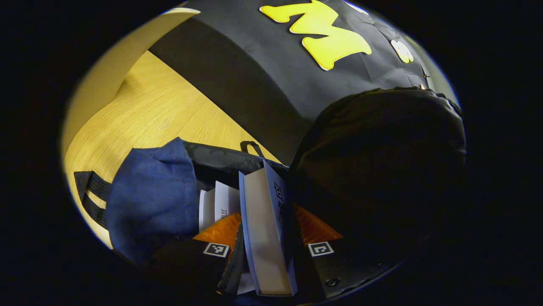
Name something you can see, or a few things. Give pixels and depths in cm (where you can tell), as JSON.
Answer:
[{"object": "bag", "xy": [382, 161]}, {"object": "blue schoolbag", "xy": [153, 199]}, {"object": "white book", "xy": [218, 206]}, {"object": "black strap", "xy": [100, 186]}, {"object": "wooden table", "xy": [169, 110], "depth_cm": 19.9}]

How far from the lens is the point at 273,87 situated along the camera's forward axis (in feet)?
1.11

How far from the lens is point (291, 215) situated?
114mm

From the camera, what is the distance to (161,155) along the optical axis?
0.11 m

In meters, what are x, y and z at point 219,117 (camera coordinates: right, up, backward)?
(-0.149, 0.125, -0.363)

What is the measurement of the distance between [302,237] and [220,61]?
423 millimetres

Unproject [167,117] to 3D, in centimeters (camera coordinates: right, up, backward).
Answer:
(-18.9, 7.9, -18.8)

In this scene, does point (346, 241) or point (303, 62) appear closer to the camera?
point (346, 241)

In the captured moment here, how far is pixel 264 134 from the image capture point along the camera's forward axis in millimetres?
467

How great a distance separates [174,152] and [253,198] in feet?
0.34

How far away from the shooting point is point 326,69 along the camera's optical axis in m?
0.31

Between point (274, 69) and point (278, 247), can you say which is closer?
point (278, 247)

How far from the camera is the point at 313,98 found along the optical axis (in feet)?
1.23

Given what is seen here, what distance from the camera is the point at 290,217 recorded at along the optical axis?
0.11 metres

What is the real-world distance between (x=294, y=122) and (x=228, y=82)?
252 mm

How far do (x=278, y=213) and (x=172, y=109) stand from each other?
0.28 meters

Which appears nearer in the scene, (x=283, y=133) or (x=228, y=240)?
(x=228, y=240)

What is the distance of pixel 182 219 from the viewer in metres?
0.10
